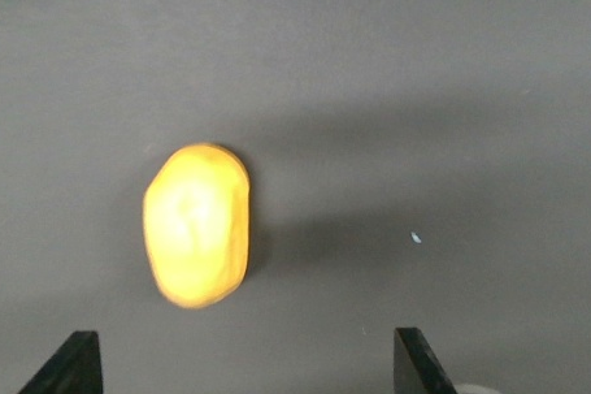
TCP correction for the potato ... left by 0.033 m and up by 0.024 m
the potato along-axis offset from the fingertips ... 0.107 m
